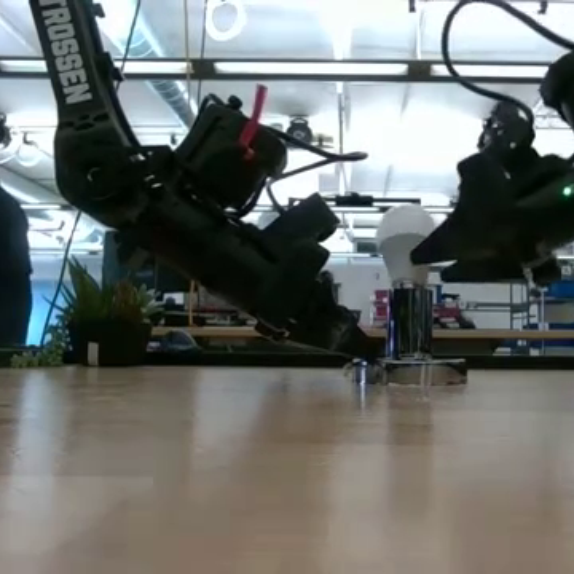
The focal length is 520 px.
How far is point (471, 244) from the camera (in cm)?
40.5
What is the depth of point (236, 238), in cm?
39.9
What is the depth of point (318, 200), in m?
0.42
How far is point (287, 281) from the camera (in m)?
0.33
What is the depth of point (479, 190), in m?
0.37
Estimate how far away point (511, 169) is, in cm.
43.3
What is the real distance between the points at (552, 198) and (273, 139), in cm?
22.4
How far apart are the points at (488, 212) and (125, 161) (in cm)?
26.4
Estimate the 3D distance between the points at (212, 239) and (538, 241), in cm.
25.1
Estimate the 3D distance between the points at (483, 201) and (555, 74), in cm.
13.7
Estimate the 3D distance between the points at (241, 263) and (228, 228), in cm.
3.1
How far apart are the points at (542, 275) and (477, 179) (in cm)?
15.3
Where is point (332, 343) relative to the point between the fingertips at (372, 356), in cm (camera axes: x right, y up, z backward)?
-3.2, 1.2, 1.9
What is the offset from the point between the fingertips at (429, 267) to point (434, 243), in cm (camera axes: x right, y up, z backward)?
-0.3, 1.8, 4.7
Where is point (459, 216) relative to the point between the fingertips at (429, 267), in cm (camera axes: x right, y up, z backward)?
1.6, 3.9, 6.2
